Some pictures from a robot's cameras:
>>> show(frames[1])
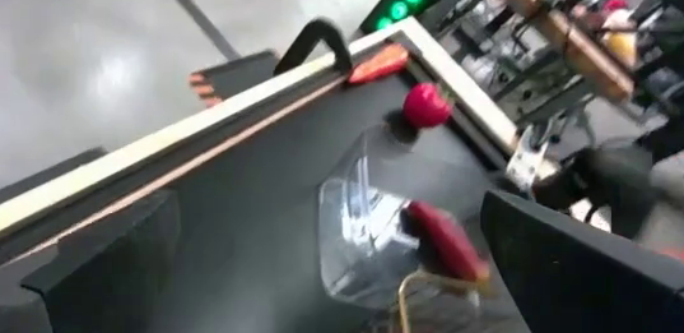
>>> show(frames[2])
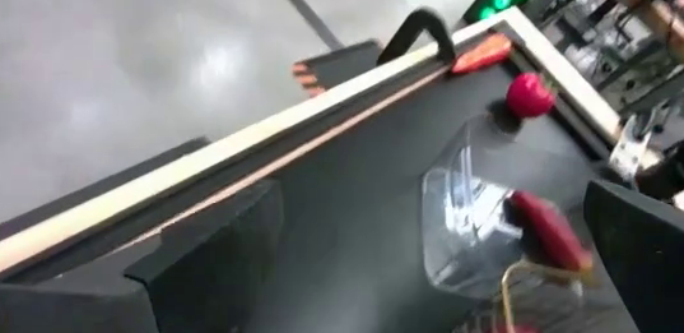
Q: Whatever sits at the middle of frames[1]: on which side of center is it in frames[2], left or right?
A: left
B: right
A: B
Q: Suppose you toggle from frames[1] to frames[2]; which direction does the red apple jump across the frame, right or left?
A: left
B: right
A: B
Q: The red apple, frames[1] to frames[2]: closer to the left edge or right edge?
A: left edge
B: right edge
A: B
